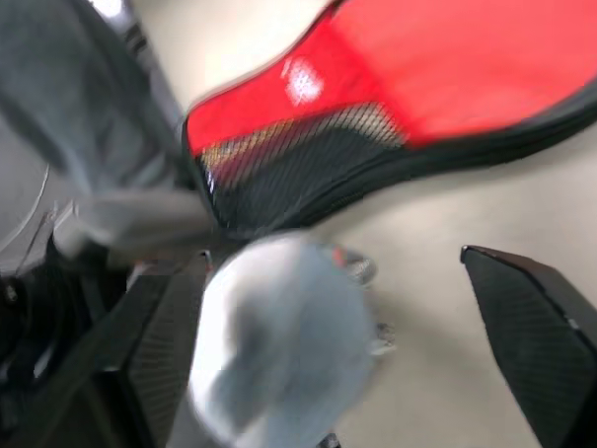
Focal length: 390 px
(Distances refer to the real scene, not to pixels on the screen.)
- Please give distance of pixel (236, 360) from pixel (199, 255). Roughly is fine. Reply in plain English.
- Straight line: 0.03 m.
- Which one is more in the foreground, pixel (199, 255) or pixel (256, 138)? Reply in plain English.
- Closer: pixel (199, 255)
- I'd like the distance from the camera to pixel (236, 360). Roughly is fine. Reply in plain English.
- Approximately 0.09 m.
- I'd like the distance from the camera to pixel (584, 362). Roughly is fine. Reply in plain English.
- Estimated at 0.06 m.
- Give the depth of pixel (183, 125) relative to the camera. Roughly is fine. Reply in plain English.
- Roughly 0.26 m.
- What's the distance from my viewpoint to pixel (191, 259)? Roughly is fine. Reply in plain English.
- It's 0.09 m away.
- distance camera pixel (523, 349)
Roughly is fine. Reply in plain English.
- It's about 0.08 m away.
